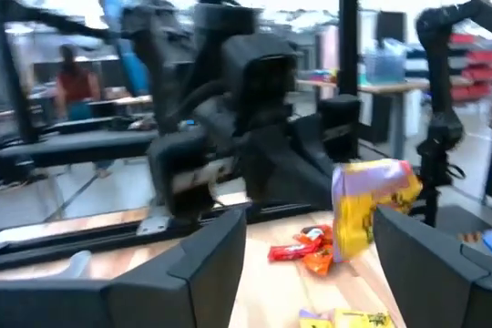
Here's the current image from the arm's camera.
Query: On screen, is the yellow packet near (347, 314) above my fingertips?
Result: No.
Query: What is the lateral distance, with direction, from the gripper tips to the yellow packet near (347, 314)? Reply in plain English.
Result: The left/right gap between the gripper fingers and the yellow packet near (347, 314) measures 6.6 centimeters to the right.
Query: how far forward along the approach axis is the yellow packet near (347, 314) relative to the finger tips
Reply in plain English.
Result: Projected onto the approach axis, the distance from the fingertips to the yellow packet near (347, 314) comes to 17.8 centimeters.
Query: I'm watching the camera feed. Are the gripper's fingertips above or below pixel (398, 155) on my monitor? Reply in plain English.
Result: The gripper's fingertips appear below pixel (398, 155) in the photo.
